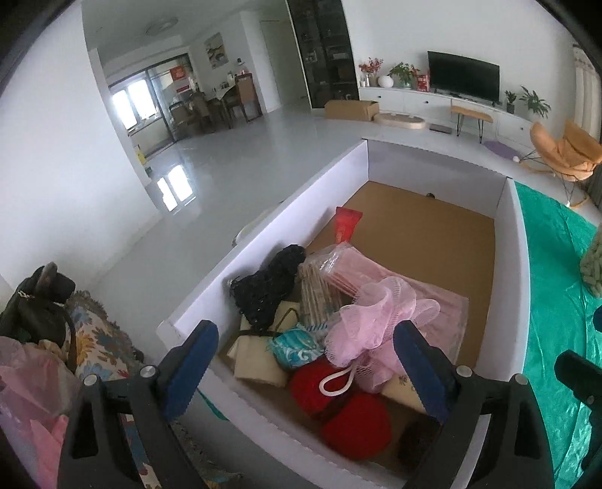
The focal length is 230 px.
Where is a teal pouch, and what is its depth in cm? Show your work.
Position in the image: (297, 348)
Edges: (284, 331), (305, 364)
Size in pixels = sqrt((305 - 284)^2 + (364 - 331)^2) = 39 px
True size ≈ 3.9 cm
Distance = focal length * true size / size in pixels = 230 * 3.9 / 39 = 23.0 cm
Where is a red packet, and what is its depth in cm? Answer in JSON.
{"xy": [348, 223], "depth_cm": 36.7}
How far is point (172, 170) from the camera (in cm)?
254.4
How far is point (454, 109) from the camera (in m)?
1.74
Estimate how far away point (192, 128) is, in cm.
345.6
